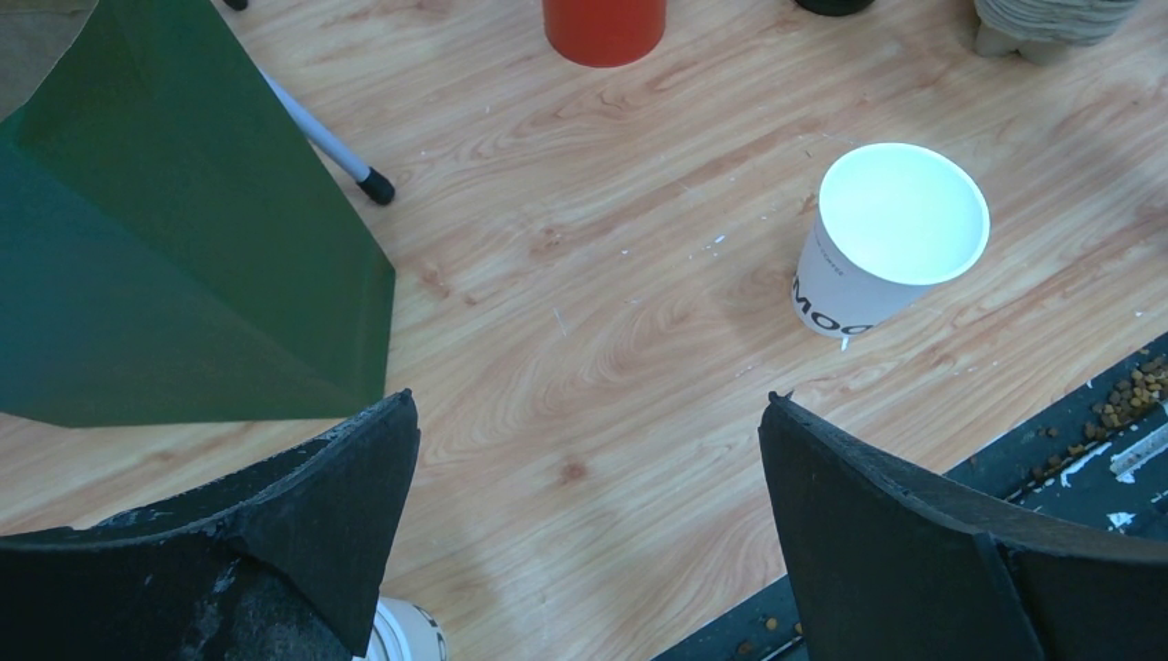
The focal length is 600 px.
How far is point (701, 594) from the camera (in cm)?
35.0
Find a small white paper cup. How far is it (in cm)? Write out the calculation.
Position in the image: (898, 237)
Edges: (835, 163), (916, 298)
Span in the image = √((916 - 835)² + (298 - 163)²) = 157 px
Actual span ≈ 8.5 cm
Distance = focal length × actual span / span in the image = 600 × 8.5 / 157 = 32.5 cm
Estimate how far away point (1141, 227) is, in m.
0.429
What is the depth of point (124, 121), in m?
0.184
